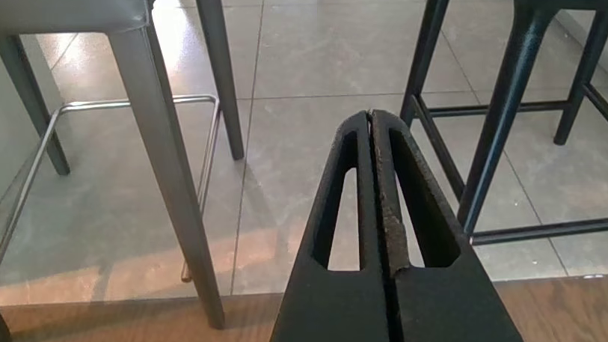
(1) Depth of pixel (79,81) from the viewer?
Solution: 1.41 m.
(2) Looking from the camera, how much further away is pixel (238,8) than pixel (274,261)?
Solution: 0.83 m.
(3) Let me know whether the tiled floor at (329,42) is farther from the camera than 3 m. True or false?
Solution: False.
(4) Find the distance between pixel (51,313) and the camera.
Solution: 0.87 m.
(5) Judging from the image, how far is pixel (51,313) from the tiled floor at (329,42)?
Solution: 1.08 m.
